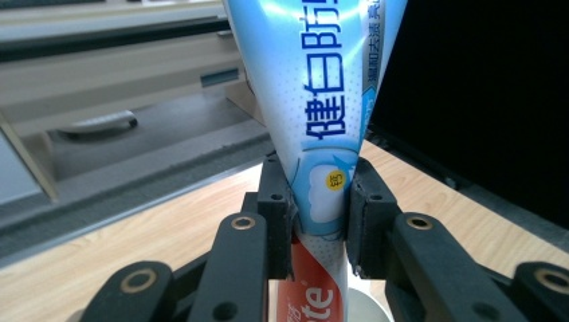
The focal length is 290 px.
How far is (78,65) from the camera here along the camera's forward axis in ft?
3.805

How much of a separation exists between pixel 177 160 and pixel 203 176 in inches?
7.56

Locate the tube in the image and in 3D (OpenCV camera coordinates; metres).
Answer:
(316, 114), at (0.009, -0.013, 0.082)

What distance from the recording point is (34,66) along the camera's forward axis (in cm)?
108.7

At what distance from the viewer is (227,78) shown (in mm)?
1542

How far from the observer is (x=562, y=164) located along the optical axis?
2.132 feet

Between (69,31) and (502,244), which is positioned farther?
(69,31)

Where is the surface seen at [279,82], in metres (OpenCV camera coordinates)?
(-0.001, -0.022, 0.080)

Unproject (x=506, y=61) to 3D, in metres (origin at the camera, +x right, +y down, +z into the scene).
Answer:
(0.504, -0.228, 0.656)

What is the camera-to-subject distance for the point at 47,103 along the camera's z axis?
1.177 m

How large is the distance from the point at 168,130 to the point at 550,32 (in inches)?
70.92

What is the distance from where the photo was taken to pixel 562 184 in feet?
2.180

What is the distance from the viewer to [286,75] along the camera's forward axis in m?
0.079

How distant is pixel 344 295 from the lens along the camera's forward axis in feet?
0.334

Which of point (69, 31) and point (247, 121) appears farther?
point (247, 121)

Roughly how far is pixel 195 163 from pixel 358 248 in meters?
1.626

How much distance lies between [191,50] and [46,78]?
58.1 cm

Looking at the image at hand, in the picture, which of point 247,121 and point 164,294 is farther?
point 247,121
